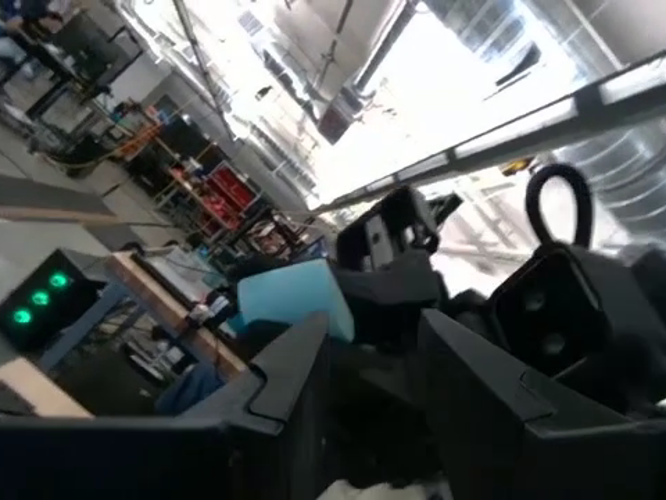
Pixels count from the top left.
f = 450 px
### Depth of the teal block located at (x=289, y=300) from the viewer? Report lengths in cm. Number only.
14.1

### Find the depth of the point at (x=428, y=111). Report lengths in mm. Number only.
3755

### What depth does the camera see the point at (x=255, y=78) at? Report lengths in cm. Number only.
541.9

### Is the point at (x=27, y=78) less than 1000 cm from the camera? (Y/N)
Y.

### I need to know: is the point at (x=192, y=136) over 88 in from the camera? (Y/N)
Y.

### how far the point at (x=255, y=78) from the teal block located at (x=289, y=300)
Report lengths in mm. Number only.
5744

